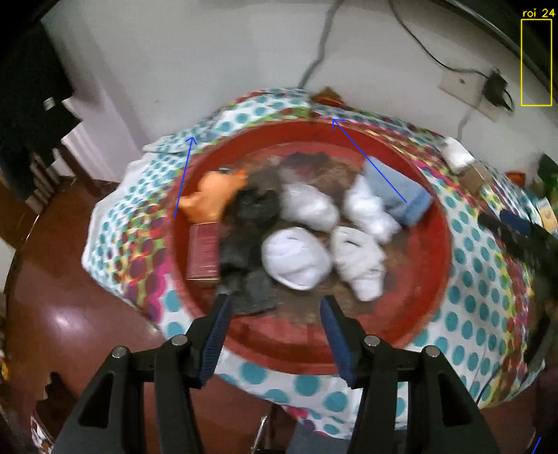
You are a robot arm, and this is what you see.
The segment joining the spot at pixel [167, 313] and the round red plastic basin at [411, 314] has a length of 24.9 centimeters.
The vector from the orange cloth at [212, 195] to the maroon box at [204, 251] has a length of 6.1 centimeters.
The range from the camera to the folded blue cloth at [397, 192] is 21.5 centimeters.
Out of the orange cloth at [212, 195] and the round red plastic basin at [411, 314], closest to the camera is the round red plastic basin.
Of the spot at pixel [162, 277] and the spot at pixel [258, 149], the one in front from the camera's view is the spot at pixel [162, 277].
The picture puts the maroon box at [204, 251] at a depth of 19.6 centimeters.
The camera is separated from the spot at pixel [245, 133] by 27.6 centimeters.
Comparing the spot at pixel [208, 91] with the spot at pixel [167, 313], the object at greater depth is the spot at pixel [208, 91].
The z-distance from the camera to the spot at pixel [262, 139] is 29.4 centimeters.
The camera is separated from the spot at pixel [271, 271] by 18.6 centimeters.
